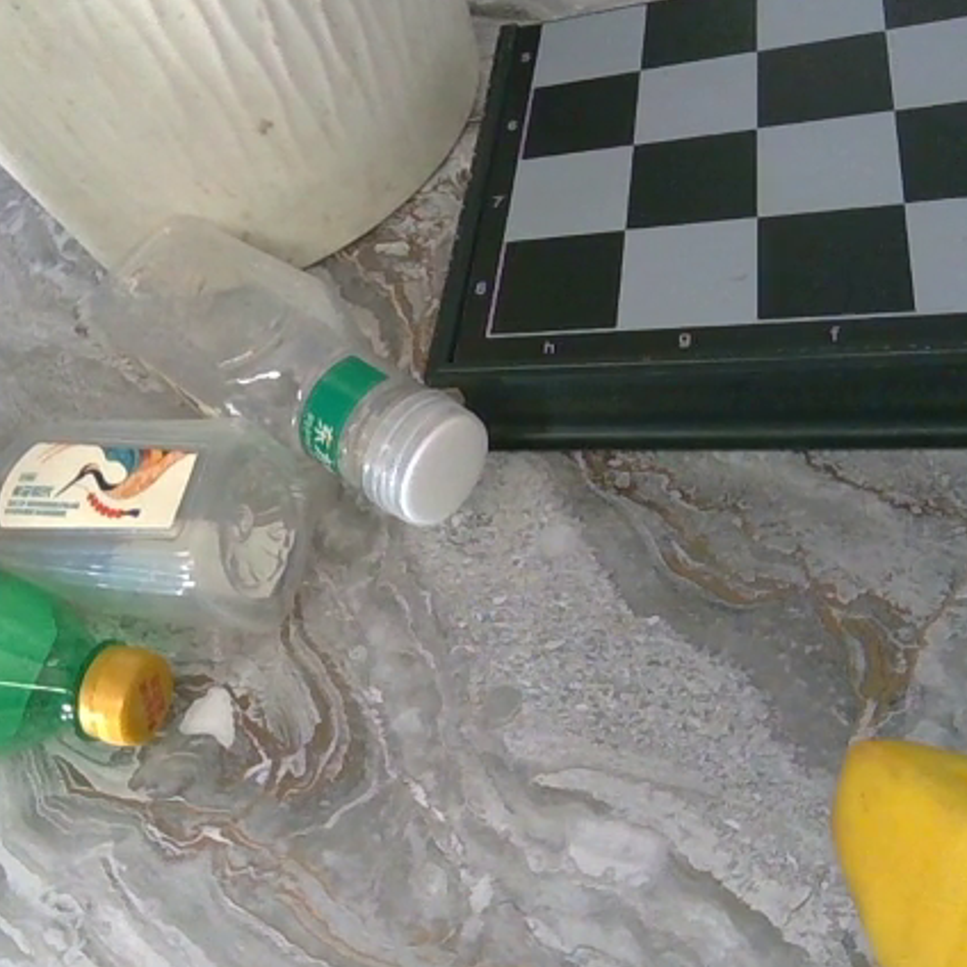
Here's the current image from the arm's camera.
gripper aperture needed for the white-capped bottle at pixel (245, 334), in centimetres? Approx. 5.1 centimetres.
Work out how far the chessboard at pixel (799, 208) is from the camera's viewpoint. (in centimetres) Approx. 26.7 centimetres.
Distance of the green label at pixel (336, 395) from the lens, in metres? Approx. 0.281 metres.
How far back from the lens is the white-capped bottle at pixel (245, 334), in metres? Approx. 0.300 metres.
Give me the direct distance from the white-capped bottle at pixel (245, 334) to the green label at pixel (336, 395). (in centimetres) Approx. 4.3 centimetres.
